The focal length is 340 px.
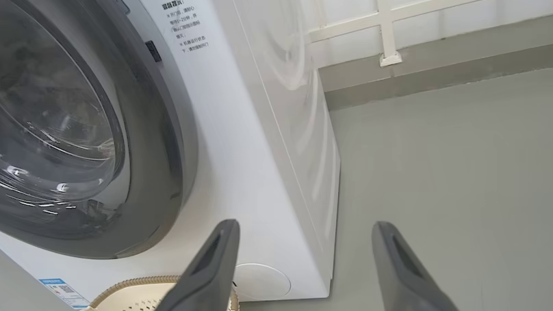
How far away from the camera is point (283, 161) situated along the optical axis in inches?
16.36

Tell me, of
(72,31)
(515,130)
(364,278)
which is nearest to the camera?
(72,31)

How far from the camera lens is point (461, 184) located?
0.65m

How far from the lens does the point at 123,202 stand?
0.41 metres

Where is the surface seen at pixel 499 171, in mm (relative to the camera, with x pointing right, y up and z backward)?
(455, -32, -647)

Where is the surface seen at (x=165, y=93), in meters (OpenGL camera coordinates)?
(-0.102, 0.057, -0.319)

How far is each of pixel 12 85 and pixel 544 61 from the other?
1.23m

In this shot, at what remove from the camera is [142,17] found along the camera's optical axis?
12.43 inches

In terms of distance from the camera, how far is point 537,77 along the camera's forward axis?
35.79 inches

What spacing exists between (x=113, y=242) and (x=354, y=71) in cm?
91.2

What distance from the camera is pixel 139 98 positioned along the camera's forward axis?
12.47 inches

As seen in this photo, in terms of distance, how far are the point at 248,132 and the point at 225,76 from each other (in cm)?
6.5

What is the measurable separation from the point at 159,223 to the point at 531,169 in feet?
2.24

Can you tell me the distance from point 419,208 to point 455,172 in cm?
13.1

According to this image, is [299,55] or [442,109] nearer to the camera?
[299,55]

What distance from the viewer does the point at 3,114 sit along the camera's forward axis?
1.552 feet

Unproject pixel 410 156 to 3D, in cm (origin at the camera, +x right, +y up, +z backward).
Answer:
(32.6, -0.4, -79.3)

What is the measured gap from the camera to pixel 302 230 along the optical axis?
447 millimetres

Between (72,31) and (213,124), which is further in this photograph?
(213,124)

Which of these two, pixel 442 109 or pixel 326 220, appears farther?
pixel 442 109

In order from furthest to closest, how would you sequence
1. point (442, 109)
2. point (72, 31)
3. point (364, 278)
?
1. point (442, 109)
2. point (364, 278)
3. point (72, 31)

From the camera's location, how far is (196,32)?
1.063 ft

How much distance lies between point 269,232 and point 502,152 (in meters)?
0.56
